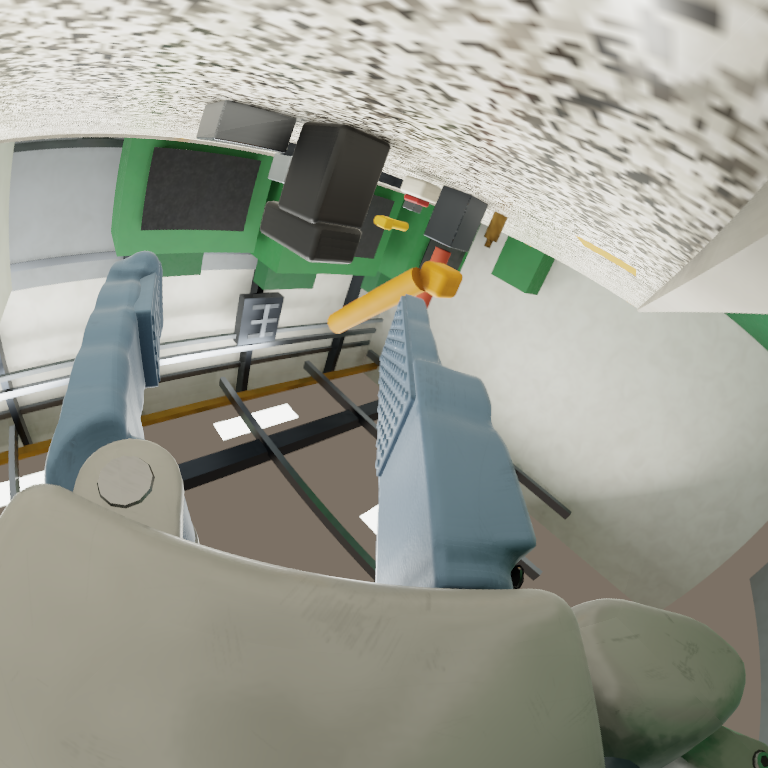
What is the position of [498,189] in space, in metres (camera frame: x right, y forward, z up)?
(0.095, 0.243, 0.161)

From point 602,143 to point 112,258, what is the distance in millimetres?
4869

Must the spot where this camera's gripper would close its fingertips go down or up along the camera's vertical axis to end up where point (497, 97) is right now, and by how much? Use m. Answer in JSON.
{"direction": "up", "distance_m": 0.052}

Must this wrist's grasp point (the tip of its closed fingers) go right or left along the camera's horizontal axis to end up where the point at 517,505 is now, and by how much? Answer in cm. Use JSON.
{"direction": "right", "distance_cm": 2.2}

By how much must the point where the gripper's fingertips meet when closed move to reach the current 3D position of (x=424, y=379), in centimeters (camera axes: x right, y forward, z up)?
(0.8, -6.1, -2.3)

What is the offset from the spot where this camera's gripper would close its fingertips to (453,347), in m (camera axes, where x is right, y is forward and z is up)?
(1.398, 6.681, 0.711)

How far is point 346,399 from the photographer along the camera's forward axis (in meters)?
6.192

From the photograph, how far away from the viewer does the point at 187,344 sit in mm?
4438

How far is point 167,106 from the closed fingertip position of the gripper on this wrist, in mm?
301

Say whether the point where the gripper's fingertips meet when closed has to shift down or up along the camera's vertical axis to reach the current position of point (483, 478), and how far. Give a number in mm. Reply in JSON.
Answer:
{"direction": "down", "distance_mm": 41}

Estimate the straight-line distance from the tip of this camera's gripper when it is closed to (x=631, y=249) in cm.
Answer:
17.9

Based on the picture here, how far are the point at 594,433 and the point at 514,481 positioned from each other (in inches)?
250.05

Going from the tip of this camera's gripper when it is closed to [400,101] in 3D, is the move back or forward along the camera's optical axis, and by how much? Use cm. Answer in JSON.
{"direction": "back", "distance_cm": 4.3}

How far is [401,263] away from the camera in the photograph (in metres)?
4.005

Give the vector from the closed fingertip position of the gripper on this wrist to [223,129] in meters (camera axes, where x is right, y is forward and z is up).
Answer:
(-0.109, 0.025, 0.145)

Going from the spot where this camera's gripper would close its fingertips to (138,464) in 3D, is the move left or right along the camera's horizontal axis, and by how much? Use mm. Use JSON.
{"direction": "left", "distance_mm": 42}

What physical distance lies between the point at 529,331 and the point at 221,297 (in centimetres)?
520.1

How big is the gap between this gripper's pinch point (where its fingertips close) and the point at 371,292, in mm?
82

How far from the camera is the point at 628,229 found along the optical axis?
132 mm

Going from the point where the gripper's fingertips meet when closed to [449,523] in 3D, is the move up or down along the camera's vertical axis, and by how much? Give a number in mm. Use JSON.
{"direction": "down", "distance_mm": 46}
